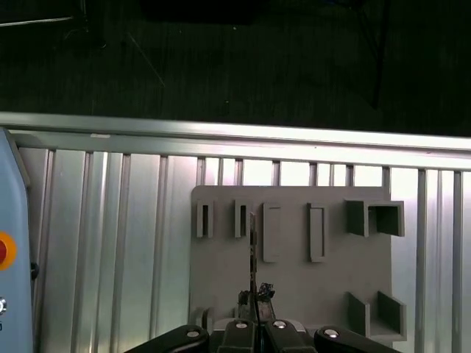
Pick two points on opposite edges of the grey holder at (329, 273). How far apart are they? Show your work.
Actual span ~ 20.5 cm
Opposite edges: (191, 262), (390, 265)
Apparent span = sqrt((390 - 191)**2 + (265 - 262)**2) = 199 px
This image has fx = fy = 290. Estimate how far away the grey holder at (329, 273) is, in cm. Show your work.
Distance from the camera = focal length * actual span / apparent span = 290 * 20.5 / 199 = 29.9 cm
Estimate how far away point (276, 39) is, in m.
1.145
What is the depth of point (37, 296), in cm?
29.7
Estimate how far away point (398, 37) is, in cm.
115.4
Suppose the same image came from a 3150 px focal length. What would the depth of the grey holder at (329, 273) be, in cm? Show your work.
Distance from the camera = focal length * actual span / apparent span = 3150 * 20.5 / 199 = 324.5 cm
